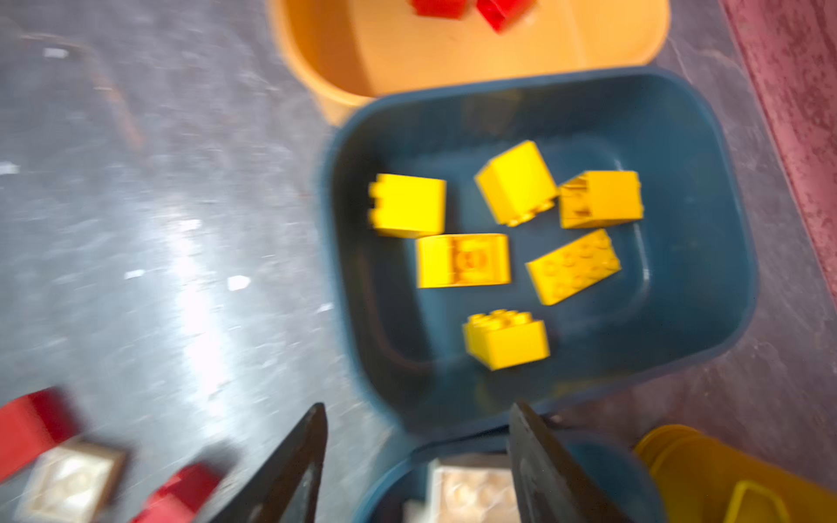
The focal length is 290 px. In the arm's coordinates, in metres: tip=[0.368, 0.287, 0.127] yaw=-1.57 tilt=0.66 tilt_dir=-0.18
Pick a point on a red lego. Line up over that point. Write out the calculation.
Red lego: at (172, 505)
Going straight down, the gripper lands at: (390, 369)
Error right in the picture: about -0.112 m
Error up in the picture: about -0.060 m
Picture right, in the arm's axes = (cos(yaw), sin(yaw)) = (cos(-1.57), sin(-1.57)) = (0.001, -1.000)
Picture up, in the arm's axes = (-sin(yaw), cos(yaw)) = (1.000, 0.001)
Move = error right * picture right + error up * picture up = -0.112 * (0.001, -1.000) + (-0.060) * (1.000, 0.001) = (-0.060, 0.112) m
Goal = tip + move = (0.368, 0.287) + (-0.060, 0.112) = (0.308, 0.399) m
Length of the move = sqrt((-0.060)^2 + 0.112^2) = 0.127 m
Lined up before the move (within 0.02 m)? 0.127 >= 0.02, so no
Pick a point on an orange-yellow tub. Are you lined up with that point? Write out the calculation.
Orange-yellow tub: at (358, 49)
Going straight down, the gripper lands at: (390, 369)
Error right in the picture: about -0.025 m
Error up in the picture: about 0.218 m
Picture right, in the arm's axes = (cos(yaw), sin(yaw)) = (cos(-1.57), sin(-1.57)) = (0.001, -1.000)
Picture up, in the arm's axes = (-sin(yaw), cos(yaw)) = (1.000, 0.001)
Move = error right * picture right + error up * picture up = -0.025 * (0.001, -1.000) + 0.218 * (1.000, 0.001) = (0.218, 0.025) m
Goal = tip + move = (0.368, 0.287) + (0.218, 0.025) = (0.586, 0.312) m
Length of the move = sqrt(0.218^2 + 0.025^2) = 0.219 m
Lined up (within 0.02 m)? 0.219 >= 0.02, so no
